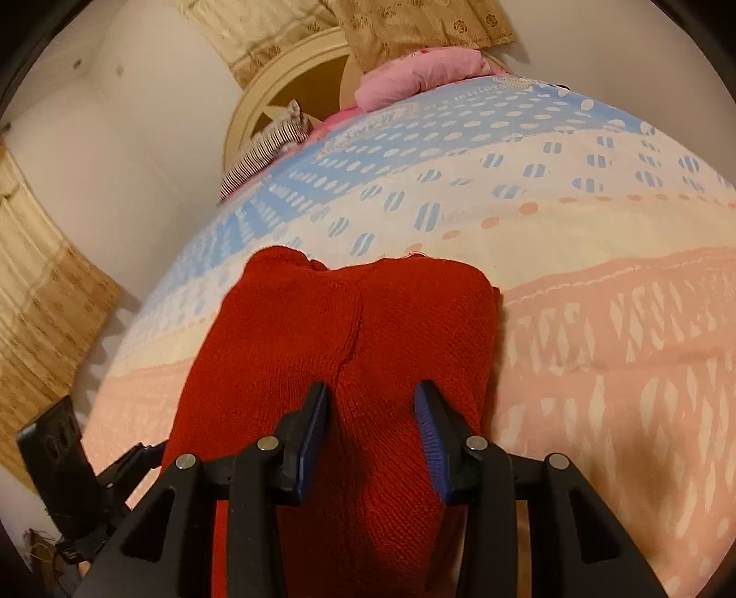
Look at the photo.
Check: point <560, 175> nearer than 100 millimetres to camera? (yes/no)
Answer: no
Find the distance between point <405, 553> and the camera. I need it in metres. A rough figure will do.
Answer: 0.07
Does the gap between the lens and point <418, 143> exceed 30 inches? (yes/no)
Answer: no
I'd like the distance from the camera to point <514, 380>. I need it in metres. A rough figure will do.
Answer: 0.12
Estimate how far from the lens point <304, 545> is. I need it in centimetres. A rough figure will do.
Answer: 8
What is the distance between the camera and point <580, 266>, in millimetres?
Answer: 126
